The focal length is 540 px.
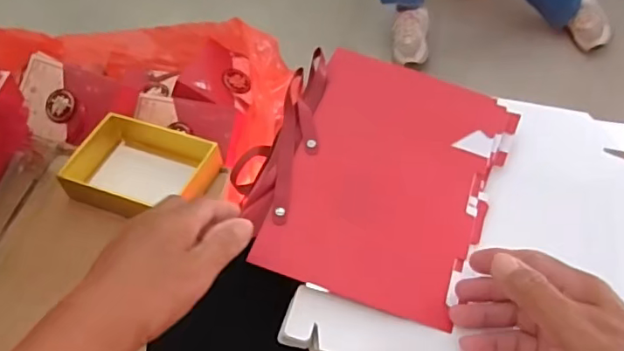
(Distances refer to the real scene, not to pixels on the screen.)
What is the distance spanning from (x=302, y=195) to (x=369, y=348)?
13.7 cm

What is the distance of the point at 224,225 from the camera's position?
375 millimetres

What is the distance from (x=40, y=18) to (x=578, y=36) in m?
1.489

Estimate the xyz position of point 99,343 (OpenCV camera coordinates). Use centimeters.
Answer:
(-11.4, 9.0, 29.0)

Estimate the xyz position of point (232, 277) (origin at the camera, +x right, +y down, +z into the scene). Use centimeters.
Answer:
(-7.4, 9.4, 49.8)

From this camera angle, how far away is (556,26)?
143.1 cm

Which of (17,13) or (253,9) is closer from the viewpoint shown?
(253,9)

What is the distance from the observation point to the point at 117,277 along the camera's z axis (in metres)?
0.311

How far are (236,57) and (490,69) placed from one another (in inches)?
28.98

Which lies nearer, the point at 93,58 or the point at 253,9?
the point at 93,58

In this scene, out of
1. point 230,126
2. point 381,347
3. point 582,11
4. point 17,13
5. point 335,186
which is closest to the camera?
point 381,347

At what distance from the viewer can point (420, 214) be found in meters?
0.464

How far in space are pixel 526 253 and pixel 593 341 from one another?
8.7 centimetres

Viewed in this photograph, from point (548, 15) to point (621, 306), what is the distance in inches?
49.21

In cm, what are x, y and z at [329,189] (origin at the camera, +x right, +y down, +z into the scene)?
(1.5, 1.3, 46.8)

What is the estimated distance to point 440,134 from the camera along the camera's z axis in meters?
0.507

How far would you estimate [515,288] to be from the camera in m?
0.336

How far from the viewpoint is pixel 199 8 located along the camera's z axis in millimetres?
1466

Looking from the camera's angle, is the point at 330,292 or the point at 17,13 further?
the point at 17,13

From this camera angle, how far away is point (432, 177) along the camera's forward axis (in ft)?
1.578

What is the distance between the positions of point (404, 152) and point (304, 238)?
0.128 metres

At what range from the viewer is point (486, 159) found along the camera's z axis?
49.2 cm

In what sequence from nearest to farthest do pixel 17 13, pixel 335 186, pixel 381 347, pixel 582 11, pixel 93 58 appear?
1. pixel 381 347
2. pixel 335 186
3. pixel 93 58
4. pixel 582 11
5. pixel 17 13
